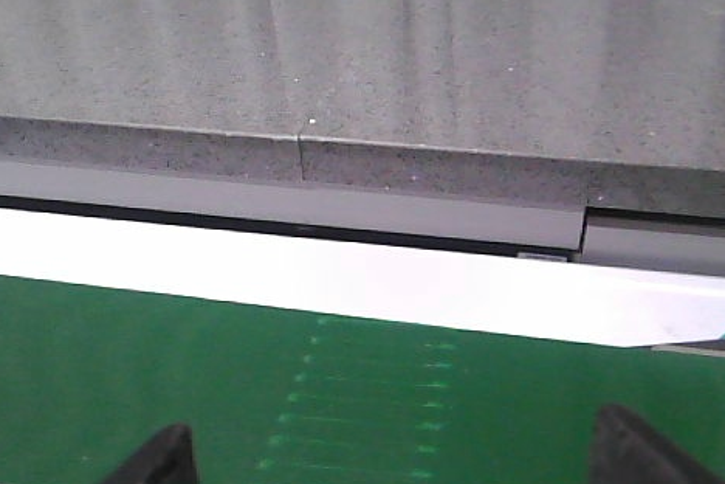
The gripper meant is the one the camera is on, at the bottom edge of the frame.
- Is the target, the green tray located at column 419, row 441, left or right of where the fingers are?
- Right, I think.
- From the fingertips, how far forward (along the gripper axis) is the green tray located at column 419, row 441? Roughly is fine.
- Approximately 0.22 metres.
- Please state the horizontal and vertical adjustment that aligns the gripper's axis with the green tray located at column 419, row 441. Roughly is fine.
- Move the gripper 0.01 metres right and 0.14 metres down.
